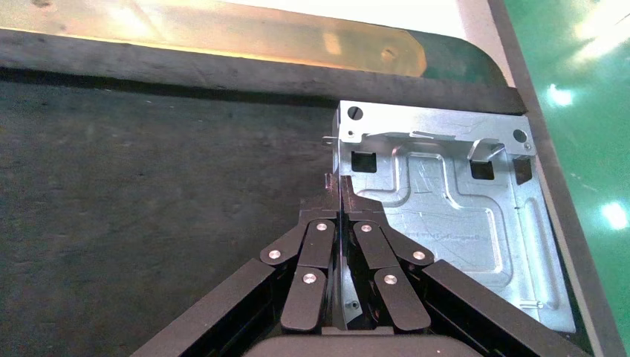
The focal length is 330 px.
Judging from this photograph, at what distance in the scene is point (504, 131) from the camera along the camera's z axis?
17.8 cm

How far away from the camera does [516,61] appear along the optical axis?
0.817ft

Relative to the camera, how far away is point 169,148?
16.0 centimetres

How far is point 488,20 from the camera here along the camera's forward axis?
0.27 meters

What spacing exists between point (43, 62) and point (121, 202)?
0.251ft

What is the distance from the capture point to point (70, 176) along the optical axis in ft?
0.47

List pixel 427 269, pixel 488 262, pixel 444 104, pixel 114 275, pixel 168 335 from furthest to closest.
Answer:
pixel 444 104
pixel 488 262
pixel 114 275
pixel 427 269
pixel 168 335

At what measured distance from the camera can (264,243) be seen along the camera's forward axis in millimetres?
158

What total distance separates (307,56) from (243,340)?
162 millimetres

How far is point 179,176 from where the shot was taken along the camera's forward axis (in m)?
0.16

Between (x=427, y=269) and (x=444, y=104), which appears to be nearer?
(x=427, y=269)

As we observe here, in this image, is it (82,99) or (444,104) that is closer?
(82,99)

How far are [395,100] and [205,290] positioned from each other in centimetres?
14.8

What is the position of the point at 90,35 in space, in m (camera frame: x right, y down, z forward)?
(-0.116, -0.075, 0.164)

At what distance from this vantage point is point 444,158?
18.5cm

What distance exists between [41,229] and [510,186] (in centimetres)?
23.1

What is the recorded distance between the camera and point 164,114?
16.4 cm

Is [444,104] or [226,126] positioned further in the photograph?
[444,104]

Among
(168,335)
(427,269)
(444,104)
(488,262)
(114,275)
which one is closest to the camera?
(168,335)

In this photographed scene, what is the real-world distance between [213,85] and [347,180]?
0.09 m

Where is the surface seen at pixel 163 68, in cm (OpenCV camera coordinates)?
(-7.8, -5.8, 16.4)

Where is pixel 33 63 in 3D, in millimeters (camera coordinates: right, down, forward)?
(-132, -55, 149)

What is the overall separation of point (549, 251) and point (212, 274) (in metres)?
0.17
